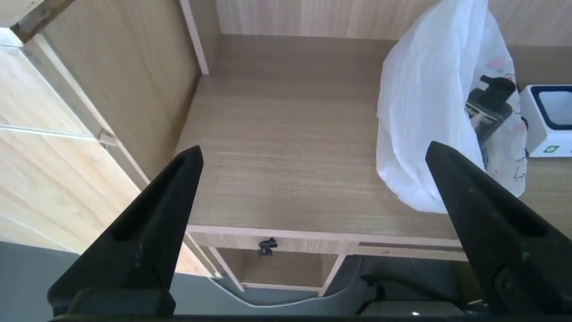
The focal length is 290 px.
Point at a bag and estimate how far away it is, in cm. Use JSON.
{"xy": [448, 98], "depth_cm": 34.3}
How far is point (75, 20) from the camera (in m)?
0.291
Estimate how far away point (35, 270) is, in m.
1.100
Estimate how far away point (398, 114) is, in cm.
41.2
